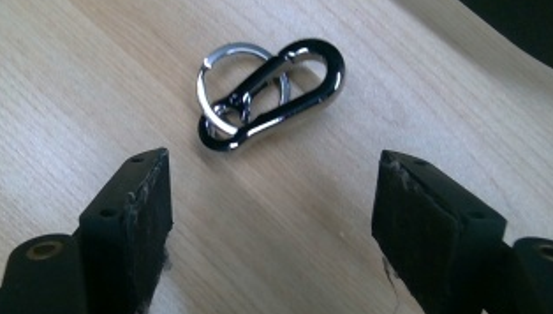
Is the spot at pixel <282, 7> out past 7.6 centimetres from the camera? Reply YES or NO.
YES

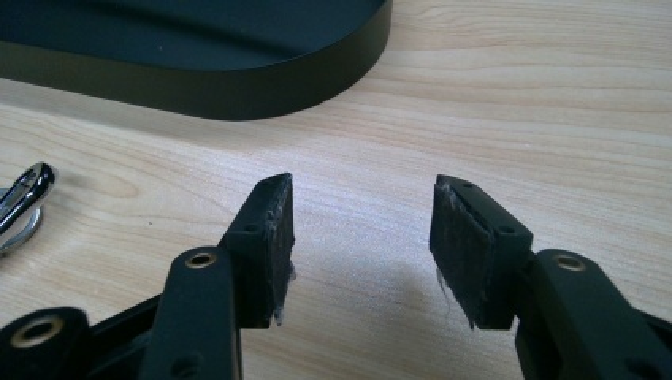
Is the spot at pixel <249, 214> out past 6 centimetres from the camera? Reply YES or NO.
YES

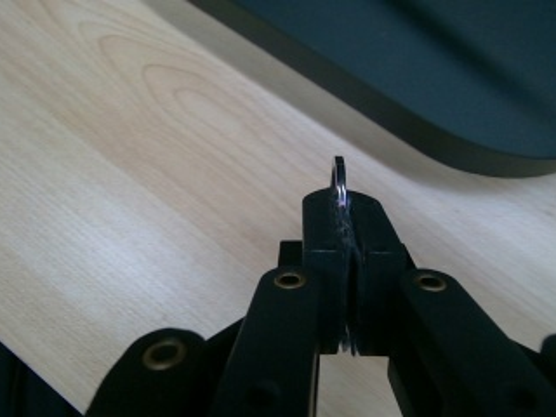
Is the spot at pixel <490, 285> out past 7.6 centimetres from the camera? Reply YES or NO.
YES

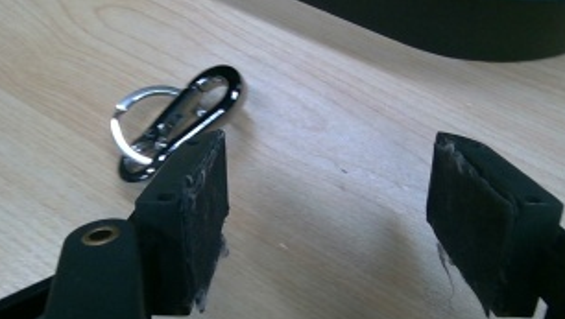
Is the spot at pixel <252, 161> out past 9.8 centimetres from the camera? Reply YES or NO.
YES

